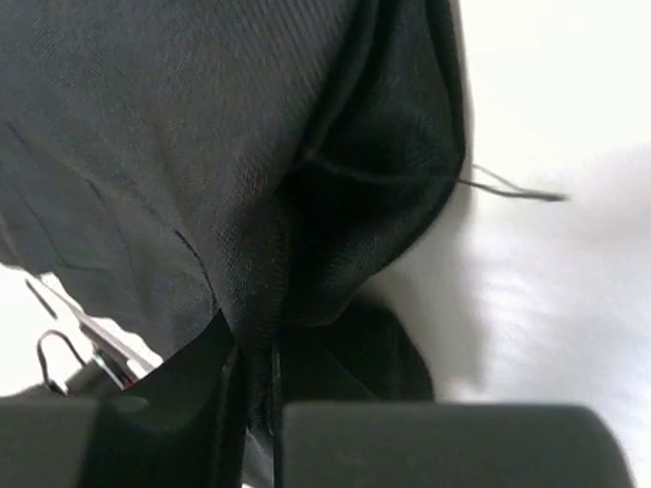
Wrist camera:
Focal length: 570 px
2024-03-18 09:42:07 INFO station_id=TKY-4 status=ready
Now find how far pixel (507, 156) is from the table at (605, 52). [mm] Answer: 22 millimetres
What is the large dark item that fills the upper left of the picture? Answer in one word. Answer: Fabric
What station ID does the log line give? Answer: TKY-4
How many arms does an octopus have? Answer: Eight arms
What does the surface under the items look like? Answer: It is a plain, smooth white surface.
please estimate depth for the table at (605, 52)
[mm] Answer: 67 millimetres
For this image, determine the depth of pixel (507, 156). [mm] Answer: 87 millimetres
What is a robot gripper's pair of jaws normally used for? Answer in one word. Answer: Grasping
